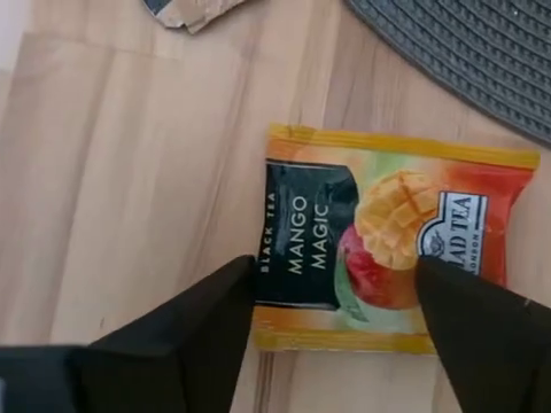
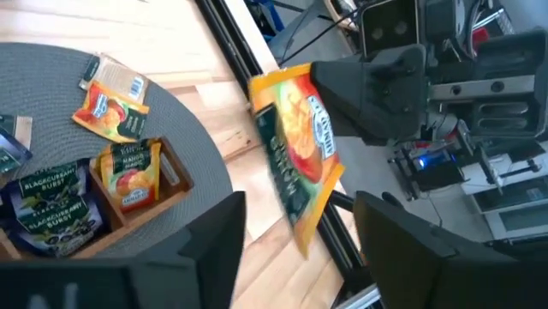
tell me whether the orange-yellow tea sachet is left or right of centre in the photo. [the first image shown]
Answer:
right
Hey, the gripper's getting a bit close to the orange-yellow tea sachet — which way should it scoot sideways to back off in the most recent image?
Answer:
right
